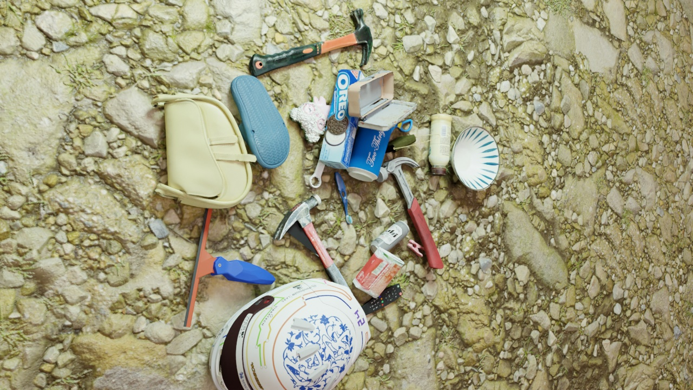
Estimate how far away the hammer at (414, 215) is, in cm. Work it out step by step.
Edges: (402, 156), (430, 267)
True span parallel to the image plane ≈ 29.7 cm
Span in pixels = √((430 - 402)² + (267 - 156)²) = 114 px
Focal length ≈ 500 px
Depth = focal length · true span / span in pixels = 500 · 29.7 / 114 = 130.3 cm
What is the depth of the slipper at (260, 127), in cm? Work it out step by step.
Edges: (237, 76), (281, 164)
True span parallel to the image plane ≈ 21.2 cm
Span in pixels = √((281 - 237)² + (164 - 76)²) = 98 px
Depth = focal length · true span / span in pixels = 500 · 21.2 / 98 = 108.2 cm
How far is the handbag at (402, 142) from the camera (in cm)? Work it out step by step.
Edges: (386, 148), (415, 137)
True span parallel to the image plane ≈ 7.7 cm
Span in pixels = √((415 - 386)² + (148 - 137)²) = 31 px
Depth = focal length · true span / span in pixels = 500 · 7.7 / 31 = 124.2 cm
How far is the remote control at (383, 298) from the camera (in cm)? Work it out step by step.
Edges: (363, 309), (401, 288)
True span parallel to the image plane ≈ 11.0 cm
Span in pixels = √((401 - 363)² + (309 - 288)²) = 43 px
Depth = focal length · true span / span in pixels = 500 · 11.0 / 43 = 127.9 cm
